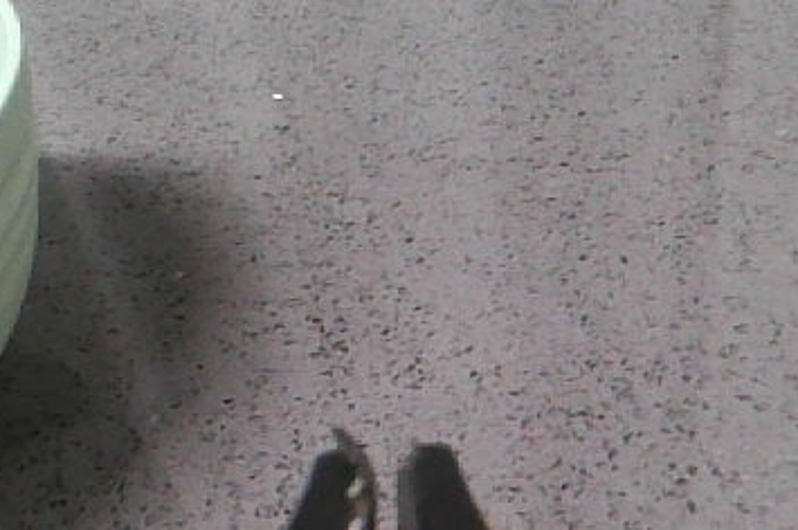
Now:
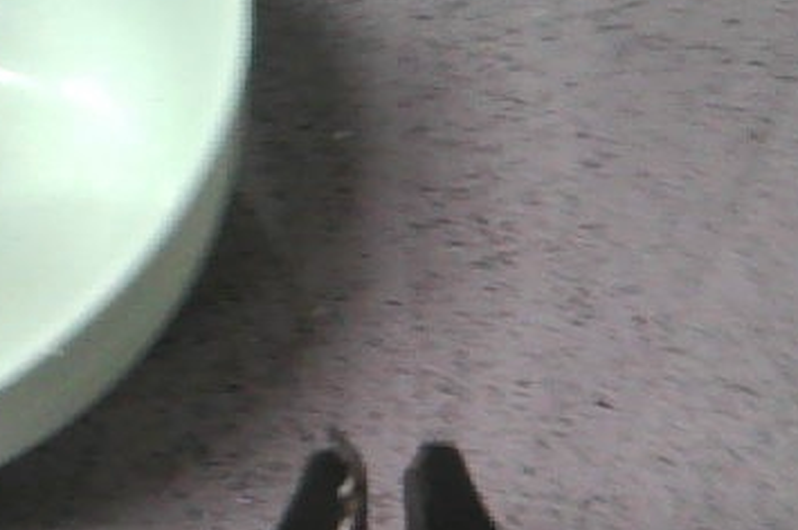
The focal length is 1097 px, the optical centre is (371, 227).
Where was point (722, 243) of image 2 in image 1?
[552, 302]
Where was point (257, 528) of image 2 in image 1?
out of view
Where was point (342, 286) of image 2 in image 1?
[176, 396]
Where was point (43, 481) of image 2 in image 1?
out of view
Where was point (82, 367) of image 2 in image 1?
out of view
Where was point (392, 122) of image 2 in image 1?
[227, 258]
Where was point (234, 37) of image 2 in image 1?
[0, 82]
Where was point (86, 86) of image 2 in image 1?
out of view
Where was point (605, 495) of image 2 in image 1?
out of view
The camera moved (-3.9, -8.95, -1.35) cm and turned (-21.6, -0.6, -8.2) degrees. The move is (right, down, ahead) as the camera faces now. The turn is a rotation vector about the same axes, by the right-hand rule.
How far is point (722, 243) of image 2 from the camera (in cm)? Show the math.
In image 1: (552, 302)
Lens distortion: small
Without the rotation = (552, 302) rotated by (21.6, 0.6, 8.2) degrees = (589, -94)
Disparity in y = -94 - 243 = -337 px
Pixels from centre = -94 - 227 = -321 px
Depth = (focal length * move down - pixels from centre * move ahead) / disparity = (1097 * (-8.95) - (-321) * (-1.35)) / (-337) = (-9818.15 - 433.35) / (-337) = -10251.5 / (-337) = 30.4 cm
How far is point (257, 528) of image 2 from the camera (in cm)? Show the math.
In image 1: out of view, so can't triangulate
Estimated depth ~ 26.8 cm
